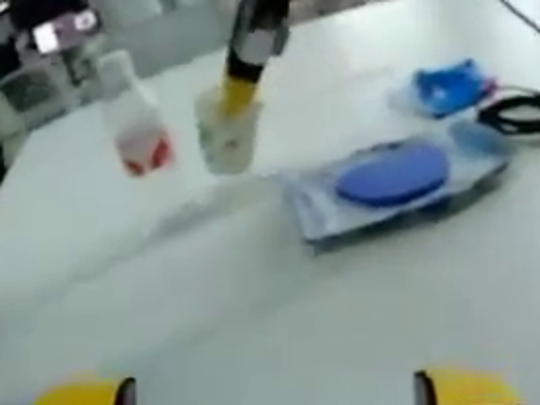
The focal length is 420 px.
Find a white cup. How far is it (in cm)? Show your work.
Location: (225, 135)
Endpoints: (198, 127), (256, 136)
Span in the image = sqrt((256 - 198)^2 + (136 - 127)^2) = 59 px
Real span: about 5.6 cm
Distance from the camera = focal length * real span / span in the image = 420 * 5.6 / 59 = 39.9 cm
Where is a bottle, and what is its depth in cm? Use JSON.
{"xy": [137, 130], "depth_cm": 35.9}
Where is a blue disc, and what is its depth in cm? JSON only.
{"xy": [400, 175], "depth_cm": 35.8}
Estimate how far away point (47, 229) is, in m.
0.489
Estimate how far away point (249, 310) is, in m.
0.290
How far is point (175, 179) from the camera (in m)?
0.504
